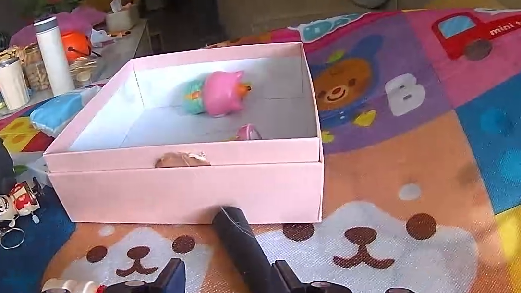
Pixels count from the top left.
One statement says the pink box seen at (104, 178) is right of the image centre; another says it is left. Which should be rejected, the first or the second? the first
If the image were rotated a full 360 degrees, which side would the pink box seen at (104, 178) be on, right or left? left
